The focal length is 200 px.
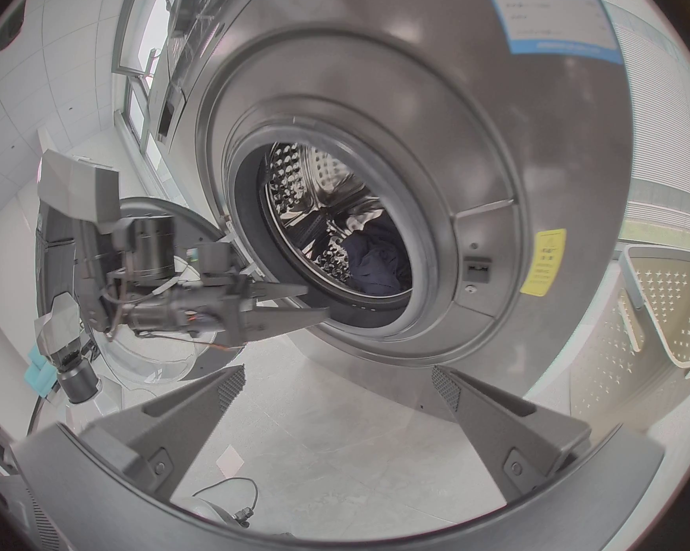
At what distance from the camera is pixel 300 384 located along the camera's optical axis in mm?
628

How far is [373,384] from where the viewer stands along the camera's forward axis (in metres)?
0.481

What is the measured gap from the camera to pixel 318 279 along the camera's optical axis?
42.4cm

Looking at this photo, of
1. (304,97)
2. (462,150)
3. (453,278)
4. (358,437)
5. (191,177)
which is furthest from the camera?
(358,437)

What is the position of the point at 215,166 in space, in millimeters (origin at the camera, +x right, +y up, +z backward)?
(-191, 160, -245)

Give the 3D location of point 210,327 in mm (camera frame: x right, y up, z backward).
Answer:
(-132, -53, -175)

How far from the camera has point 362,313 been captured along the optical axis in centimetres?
35.6

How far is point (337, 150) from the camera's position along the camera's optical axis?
0.458 feet

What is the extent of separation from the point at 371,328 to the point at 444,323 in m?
0.128

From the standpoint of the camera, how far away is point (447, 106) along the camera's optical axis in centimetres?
8.4

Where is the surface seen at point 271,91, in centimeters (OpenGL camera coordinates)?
(-6.1, 15.6, -12.7)

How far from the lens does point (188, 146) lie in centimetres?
23.6

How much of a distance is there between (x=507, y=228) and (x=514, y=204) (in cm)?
1.8

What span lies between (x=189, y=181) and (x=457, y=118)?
455 millimetres

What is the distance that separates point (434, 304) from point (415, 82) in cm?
18.6

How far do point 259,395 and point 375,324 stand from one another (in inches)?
22.91

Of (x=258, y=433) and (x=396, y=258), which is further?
(x=258, y=433)

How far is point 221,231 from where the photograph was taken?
34.6cm

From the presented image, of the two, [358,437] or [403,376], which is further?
[358,437]

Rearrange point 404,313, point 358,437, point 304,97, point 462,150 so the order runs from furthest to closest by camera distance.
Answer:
1. point 358,437
2. point 404,313
3. point 304,97
4. point 462,150

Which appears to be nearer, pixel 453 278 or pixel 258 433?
pixel 453 278

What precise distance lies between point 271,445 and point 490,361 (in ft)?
2.019

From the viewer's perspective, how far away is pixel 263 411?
573 millimetres
